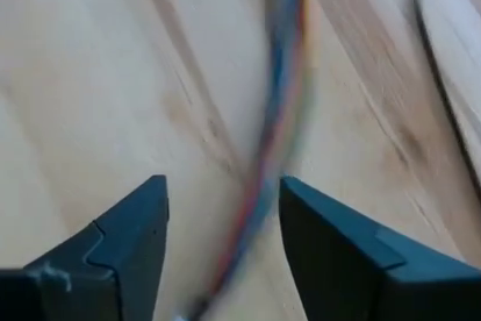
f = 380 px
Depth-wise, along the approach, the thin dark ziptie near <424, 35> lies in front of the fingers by 12.8 centimetres.
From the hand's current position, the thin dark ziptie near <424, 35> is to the right.
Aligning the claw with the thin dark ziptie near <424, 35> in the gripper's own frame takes 12.6 centimetres right and 3.0 centimetres up.
